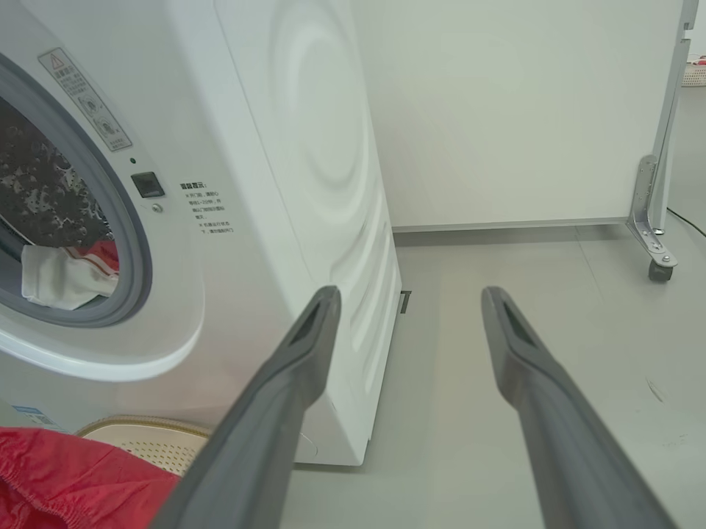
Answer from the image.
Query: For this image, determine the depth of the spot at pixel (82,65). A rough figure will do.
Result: Roughly 28cm from the viewpoint.
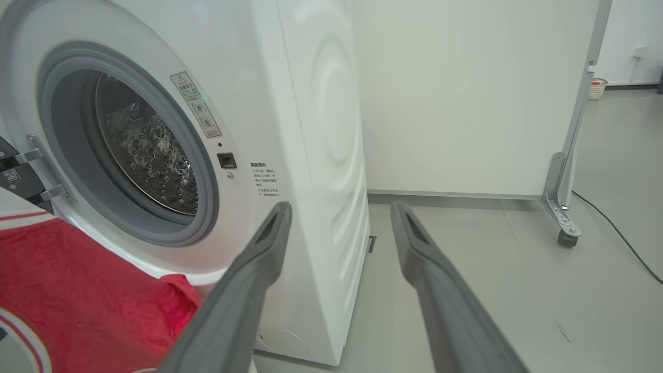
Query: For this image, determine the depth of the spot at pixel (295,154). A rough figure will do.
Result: Roughly 32cm from the viewpoint.
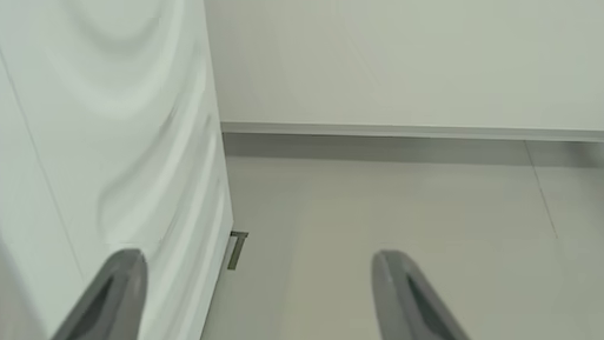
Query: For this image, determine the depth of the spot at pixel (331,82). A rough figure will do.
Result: Roughly 98cm from the viewpoint.
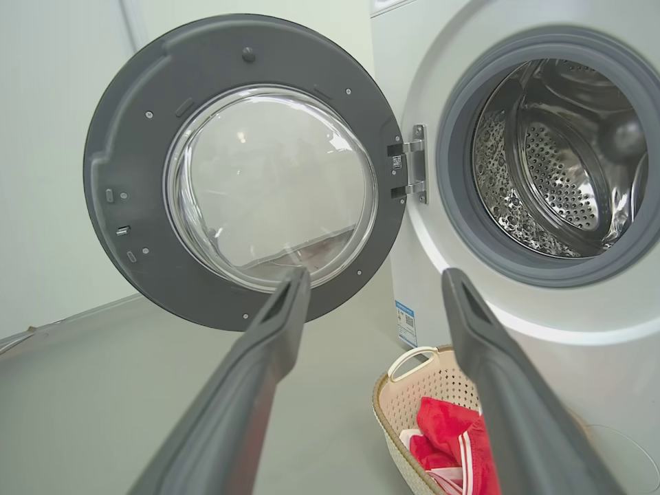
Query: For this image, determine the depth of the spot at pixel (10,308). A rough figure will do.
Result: Roughly 110cm from the viewpoint.
